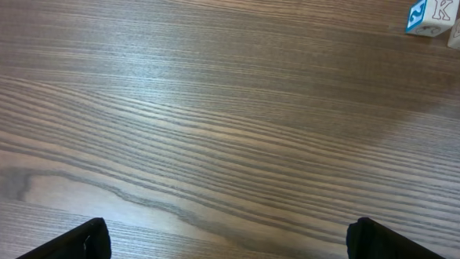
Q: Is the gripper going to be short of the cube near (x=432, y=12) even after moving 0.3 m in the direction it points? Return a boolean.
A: false
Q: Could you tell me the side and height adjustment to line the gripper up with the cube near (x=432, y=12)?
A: Just 0.199 m to the right and 0.077 m up.
